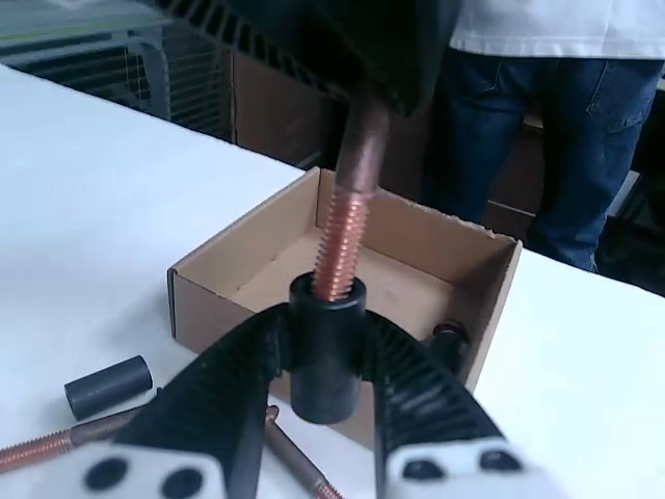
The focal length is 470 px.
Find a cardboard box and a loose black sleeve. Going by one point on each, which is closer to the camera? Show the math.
Cardboard box: pixel (208, 270), depth ≈ 27.9 cm
Loose black sleeve: pixel (109, 385), depth ≈ 22.5 cm
Depths: 22.5 < 27.9
Closer to the camera: loose black sleeve
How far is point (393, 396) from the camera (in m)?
0.097
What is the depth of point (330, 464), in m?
0.225
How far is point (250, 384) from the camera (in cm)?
10.2
